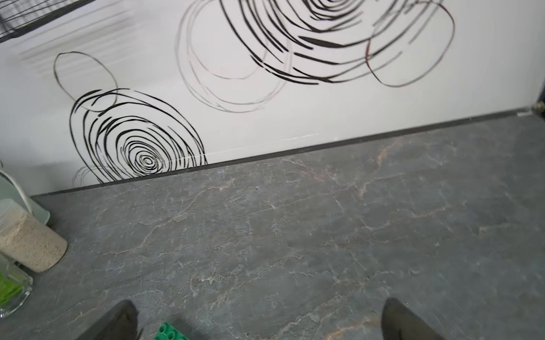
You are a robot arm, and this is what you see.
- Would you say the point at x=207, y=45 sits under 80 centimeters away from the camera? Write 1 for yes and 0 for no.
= 1
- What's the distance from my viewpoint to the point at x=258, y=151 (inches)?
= 21.2
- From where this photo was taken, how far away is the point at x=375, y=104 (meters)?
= 0.458
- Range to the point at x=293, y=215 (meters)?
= 0.384
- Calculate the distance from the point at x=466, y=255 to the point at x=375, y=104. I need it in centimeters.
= 26.3
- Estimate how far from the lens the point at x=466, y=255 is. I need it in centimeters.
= 28.9
